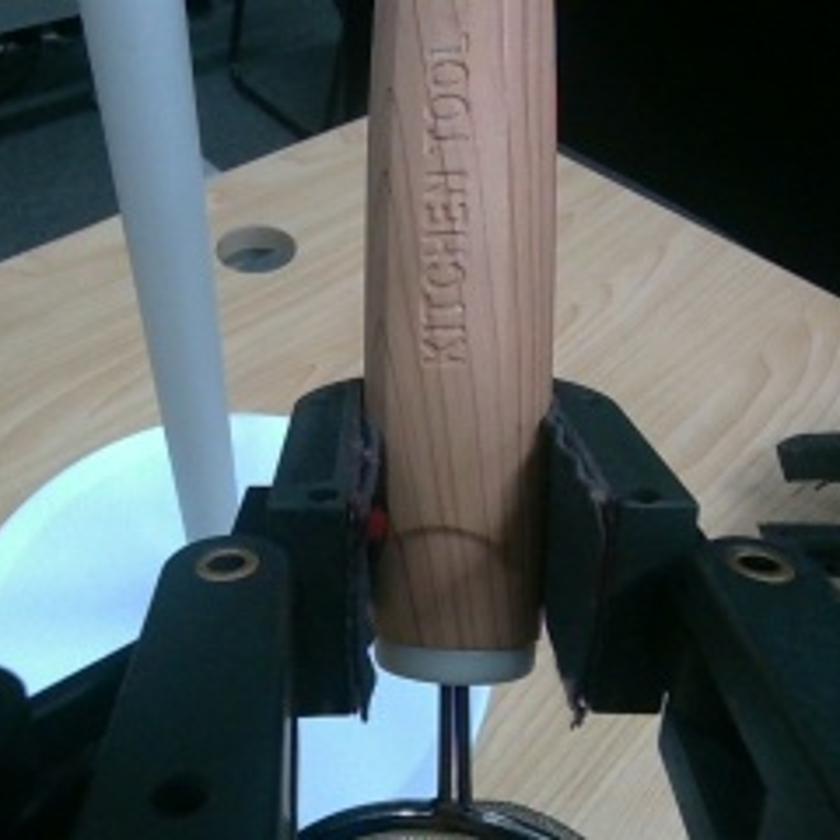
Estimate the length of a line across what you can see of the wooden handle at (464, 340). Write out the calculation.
Physical size ≈ 2.4 cm
Edge pixels: (365, 338), (550, 342)
Apparent size = √((550 − 365)² + (342 − 338)²) = 185 px
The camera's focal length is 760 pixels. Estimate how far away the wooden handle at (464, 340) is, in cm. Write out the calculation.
Depth = focal length × physical size / apparent size = 760 × 2.4 / 185 = 9.9 cm
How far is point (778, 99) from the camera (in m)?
1.112
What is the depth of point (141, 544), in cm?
31.5
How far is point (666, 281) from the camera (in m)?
0.477
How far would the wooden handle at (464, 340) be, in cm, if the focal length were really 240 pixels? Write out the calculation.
Depth = focal length × physical size / apparent size = 240 × 2.4 / 185 = 3.1 cm
